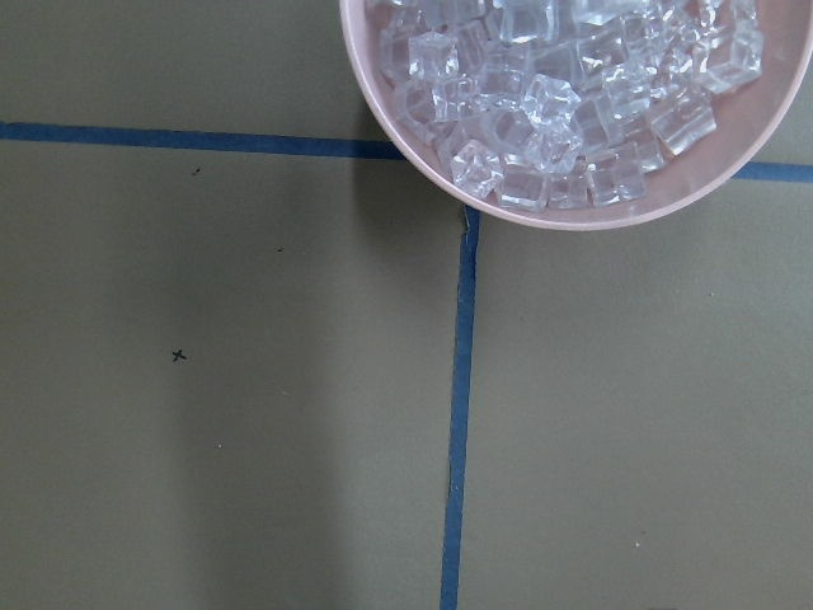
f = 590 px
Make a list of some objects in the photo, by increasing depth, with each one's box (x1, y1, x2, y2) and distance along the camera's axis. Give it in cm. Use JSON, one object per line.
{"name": "pink bowl", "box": [340, 0, 813, 231], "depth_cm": 26.7}
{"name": "clear plastic cube", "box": [451, 140, 503, 198], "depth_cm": 27.7}
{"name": "clear plastic cube", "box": [692, 27, 765, 95], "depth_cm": 27.9}
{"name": "clear plastic cube", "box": [409, 32, 459, 81], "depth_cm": 28.0}
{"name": "clear plastic cube", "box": [450, 20, 488, 75], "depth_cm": 28.1}
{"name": "clear plastic cube", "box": [495, 163, 546, 211], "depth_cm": 28.1}
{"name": "clear plastic cube", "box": [379, 8, 427, 83], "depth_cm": 28.1}
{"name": "clear plastic cube", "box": [476, 42, 527, 108], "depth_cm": 28.1}
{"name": "clear plastic cube", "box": [432, 76, 479, 122], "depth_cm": 28.2}
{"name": "clear plastic cube", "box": [521, 74, 581, 128], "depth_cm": 28.2}
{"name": "clear plastic cube", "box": [394, 79, 454, 144], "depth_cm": 28.3}
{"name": "clear plastic cube", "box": [602, 62, 653, 119], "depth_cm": 28.4}
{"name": "clear plastic cube", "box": [648, 86, 716, 155], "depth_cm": 28.4}
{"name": "clear plastic cube", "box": [526, 121, 583, 174], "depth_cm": 28.6}
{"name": "clear plastic cube", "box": [622, 114, 666, 173], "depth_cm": 28.6}
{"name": "clear plastic cube", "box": [573, 93, 624, 152], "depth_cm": 28.7}
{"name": "clear plastic cube", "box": [546, 160, 591, 210], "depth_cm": 28.9}
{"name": "clear plastic cube", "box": [587, 142, 647, 207], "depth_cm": 28.9}

